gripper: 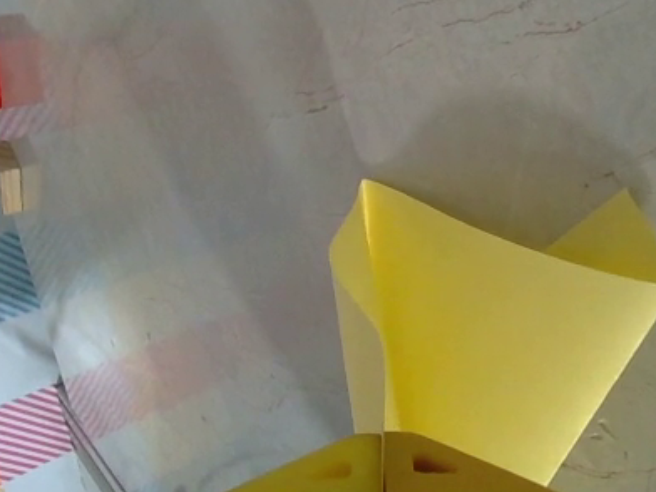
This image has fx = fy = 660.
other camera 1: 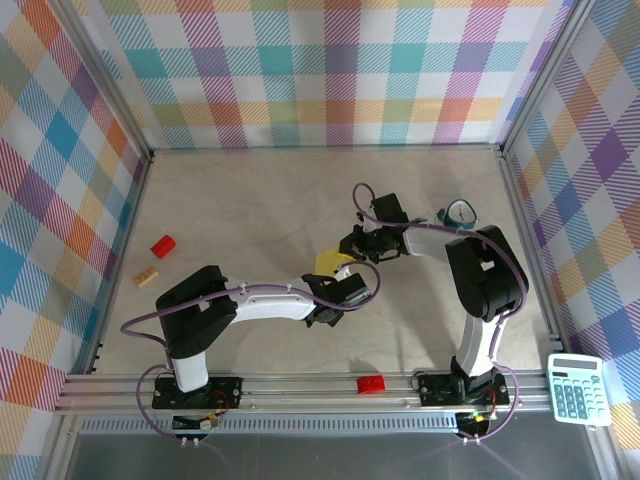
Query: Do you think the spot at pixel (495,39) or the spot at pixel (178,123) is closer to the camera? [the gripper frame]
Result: the spot at pixel (495,39)
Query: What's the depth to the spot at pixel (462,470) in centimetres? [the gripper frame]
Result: 7.8 cm
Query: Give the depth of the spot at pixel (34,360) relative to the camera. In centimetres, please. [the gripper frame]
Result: 70.4 cm
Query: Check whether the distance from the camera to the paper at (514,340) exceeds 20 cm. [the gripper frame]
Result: no
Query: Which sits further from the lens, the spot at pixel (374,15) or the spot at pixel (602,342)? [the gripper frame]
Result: the spot at pixel (374,15)
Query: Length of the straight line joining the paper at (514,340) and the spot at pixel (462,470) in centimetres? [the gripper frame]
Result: 4.7 cm
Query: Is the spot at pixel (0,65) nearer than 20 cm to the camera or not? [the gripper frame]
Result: no
